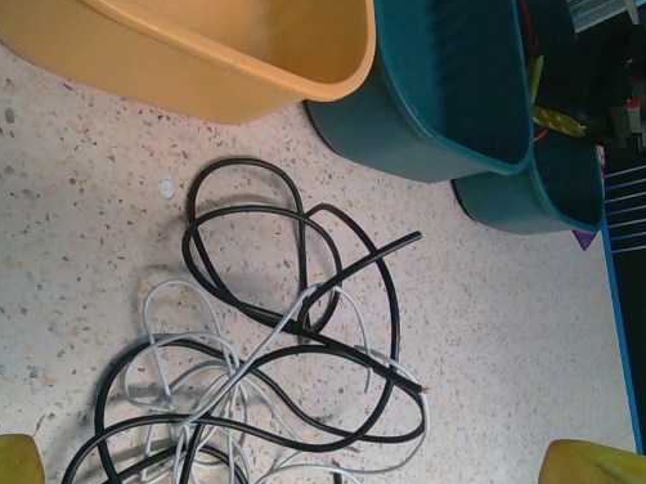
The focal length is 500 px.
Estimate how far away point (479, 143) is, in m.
0.346
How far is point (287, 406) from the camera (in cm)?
24.0
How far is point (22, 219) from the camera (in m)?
0.172
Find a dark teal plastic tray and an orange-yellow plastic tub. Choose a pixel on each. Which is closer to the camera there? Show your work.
Dark teal plastic tray: at (440, 111), depth ≈ 36.8 cm
Orange-yellow plastic tub: at (214, 46), depth ≈ 15.5 cm
Compare the depths: 15.5 < 36.8
Closer: orange-yellow plastic tub
